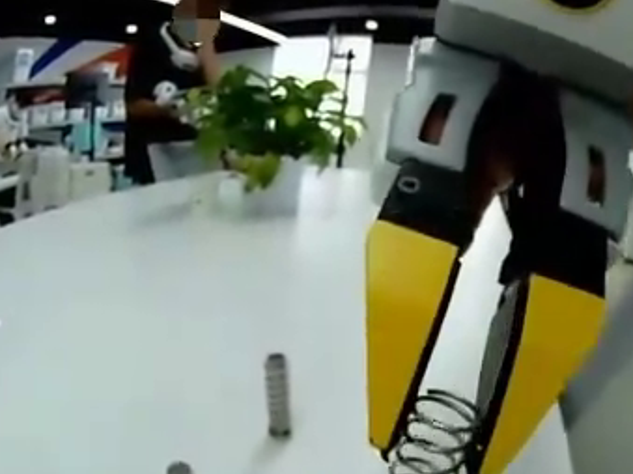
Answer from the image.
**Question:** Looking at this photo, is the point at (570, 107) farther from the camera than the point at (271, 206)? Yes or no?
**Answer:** No

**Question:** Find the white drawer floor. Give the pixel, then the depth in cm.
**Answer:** No white drawer floor in view

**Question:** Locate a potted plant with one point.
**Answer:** (260, 120)

